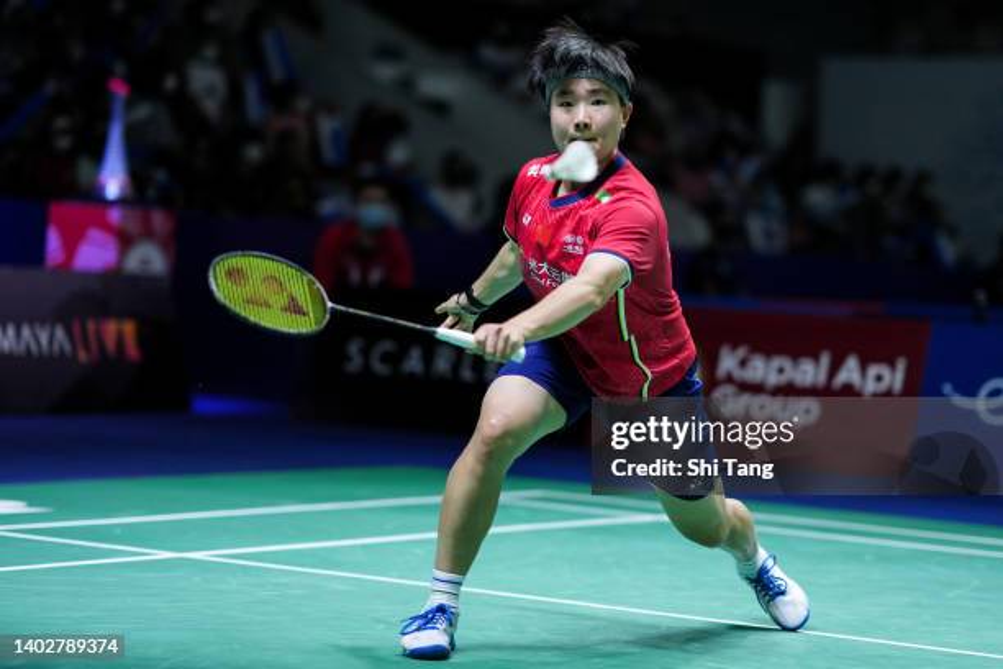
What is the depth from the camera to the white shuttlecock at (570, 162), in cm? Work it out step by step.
Edge pixels: (548, 168), (598, 168)
Actual size across the line of sight ~ 14.7 cm
Size in the image = 598 - 548 = 50 px
Focal length ~ 3490 px
Depth = focal length * actual size / size in the image = 3490 * 14.7 / 50 = 1026.1 cm
